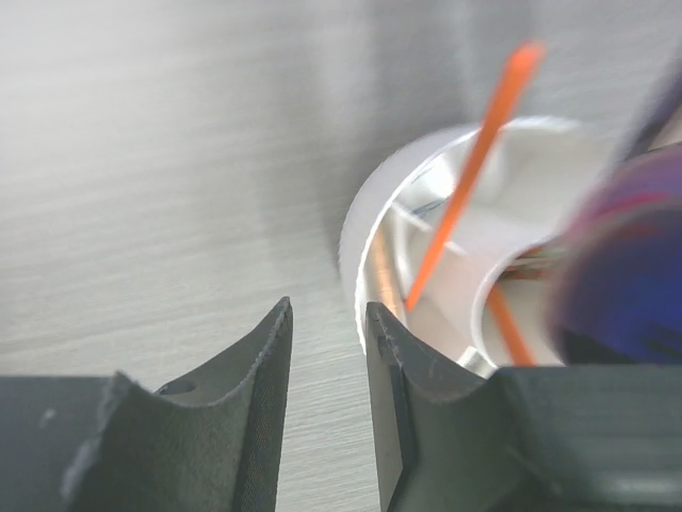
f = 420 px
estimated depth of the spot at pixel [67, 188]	24.1 centimetres
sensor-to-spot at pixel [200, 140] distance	24.3 centimetres
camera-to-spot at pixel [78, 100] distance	23.0 centimetres
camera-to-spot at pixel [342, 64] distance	24.2 centimetres
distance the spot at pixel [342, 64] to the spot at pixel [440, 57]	5.9 centimetres
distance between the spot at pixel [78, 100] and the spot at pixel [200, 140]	6.8 centimetres
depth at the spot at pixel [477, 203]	26.1 centimetres
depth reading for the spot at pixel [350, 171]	25.8 centimetres
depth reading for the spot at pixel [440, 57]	24.7 centimetres
